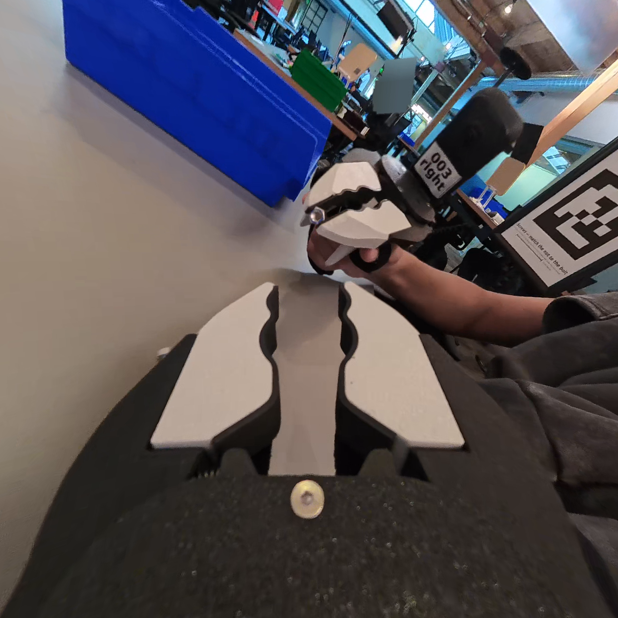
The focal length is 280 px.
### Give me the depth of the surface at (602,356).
In camera coordinates, the surface at (602,356) has a depth of 30.7 centimeters.

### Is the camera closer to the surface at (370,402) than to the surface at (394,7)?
Yes.

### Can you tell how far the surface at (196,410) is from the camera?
The surface at (196,410) lies at roughly 6.9 centimeters from the camera.

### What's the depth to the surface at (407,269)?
The surface at (407,269) lies at roughly 35.8 centimeters from the camera.

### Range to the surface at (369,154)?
The range from the camera to the surface at (369,154) is 23.7 centimeters.

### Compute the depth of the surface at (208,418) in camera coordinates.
By my estimate, the surface at (208,418) is 6.7 centimeters from the camera.

